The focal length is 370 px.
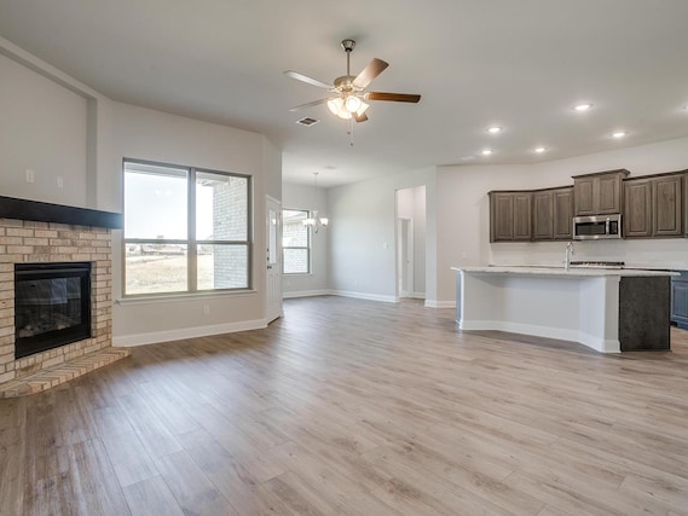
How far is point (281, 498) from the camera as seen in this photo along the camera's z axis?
1.79m

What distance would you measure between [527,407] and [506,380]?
61 centimetres

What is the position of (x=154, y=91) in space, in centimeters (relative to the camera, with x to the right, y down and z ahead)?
(-218, -192, 437)

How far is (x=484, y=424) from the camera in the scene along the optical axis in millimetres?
2509

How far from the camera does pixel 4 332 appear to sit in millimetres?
3336

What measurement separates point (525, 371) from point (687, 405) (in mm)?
1191

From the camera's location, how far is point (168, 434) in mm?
2472

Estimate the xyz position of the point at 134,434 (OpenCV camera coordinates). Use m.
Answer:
(-1.36, 1.16, 2.49)

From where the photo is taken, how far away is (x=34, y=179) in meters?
3.85

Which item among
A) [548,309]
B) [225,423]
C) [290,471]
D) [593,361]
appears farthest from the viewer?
[548,309]

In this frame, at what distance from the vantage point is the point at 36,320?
3.79 m

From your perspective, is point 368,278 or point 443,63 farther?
point 368,278

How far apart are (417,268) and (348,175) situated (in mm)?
3107

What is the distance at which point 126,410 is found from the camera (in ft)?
9.45

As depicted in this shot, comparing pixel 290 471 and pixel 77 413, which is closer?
pixel 290 471

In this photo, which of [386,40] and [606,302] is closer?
[386,40]

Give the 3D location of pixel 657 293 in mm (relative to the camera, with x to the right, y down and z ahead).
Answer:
(3682, 412, 4257)

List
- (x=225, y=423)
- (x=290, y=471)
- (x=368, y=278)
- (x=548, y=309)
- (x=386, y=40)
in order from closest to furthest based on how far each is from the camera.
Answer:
(x=290, y=471)
(x=225, y=423)
(x=386, y=40)
(x=548, y=309)
(x=368, y=278)

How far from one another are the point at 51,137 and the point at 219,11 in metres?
2.48

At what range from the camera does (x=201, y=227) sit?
552cm

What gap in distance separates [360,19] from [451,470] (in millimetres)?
3242

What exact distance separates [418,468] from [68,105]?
502cm

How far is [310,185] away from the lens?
1032 cm
